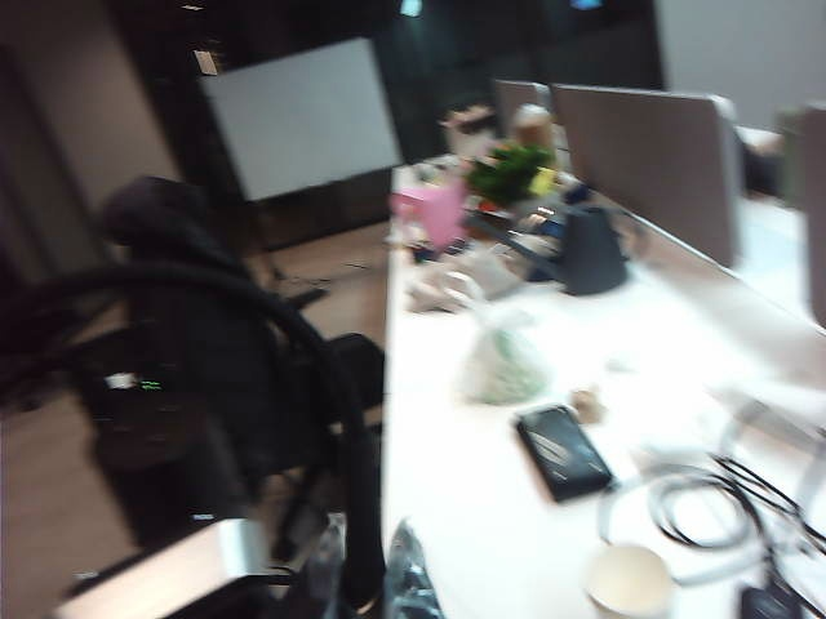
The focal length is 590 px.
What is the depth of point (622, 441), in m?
0.788
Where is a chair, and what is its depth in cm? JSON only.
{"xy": [195, 334], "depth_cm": 154.0}
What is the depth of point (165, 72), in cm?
438.4
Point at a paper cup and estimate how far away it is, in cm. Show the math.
Location: (630, 580)
Endpoints: (586, 581), (674, 581)
Apparent span = 674 - 586 = 88 px
Real span ~ 6.9 cm
Distance = focal length * real span / apparent span = 590 * 6.9 / 88 = 46.3 cm
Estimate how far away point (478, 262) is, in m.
1.336
